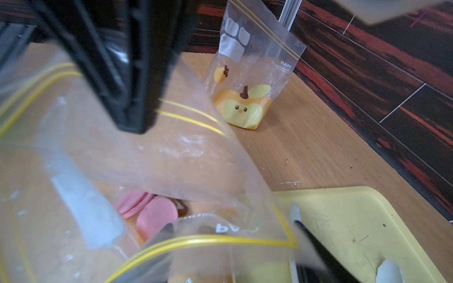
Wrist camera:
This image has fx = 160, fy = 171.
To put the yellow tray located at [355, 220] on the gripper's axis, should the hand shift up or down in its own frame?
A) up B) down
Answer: B
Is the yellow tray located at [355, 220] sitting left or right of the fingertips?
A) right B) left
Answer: A
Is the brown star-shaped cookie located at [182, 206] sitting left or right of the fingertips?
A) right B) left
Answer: B
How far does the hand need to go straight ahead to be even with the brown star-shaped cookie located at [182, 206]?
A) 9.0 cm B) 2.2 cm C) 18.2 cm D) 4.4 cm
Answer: A
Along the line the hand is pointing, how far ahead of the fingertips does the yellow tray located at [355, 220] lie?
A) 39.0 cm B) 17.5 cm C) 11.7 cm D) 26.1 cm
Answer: C
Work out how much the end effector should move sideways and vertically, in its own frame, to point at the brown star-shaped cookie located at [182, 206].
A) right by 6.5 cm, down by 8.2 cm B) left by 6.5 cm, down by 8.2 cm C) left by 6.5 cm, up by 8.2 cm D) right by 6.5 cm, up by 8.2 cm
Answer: B
